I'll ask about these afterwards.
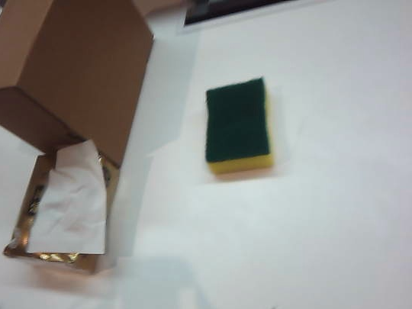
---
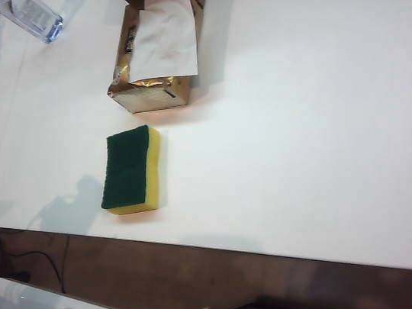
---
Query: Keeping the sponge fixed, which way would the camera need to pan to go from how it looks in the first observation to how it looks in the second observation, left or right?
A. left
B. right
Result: B
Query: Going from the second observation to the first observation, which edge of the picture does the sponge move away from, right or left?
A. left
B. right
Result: A
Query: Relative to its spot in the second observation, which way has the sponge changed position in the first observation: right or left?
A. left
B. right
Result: B
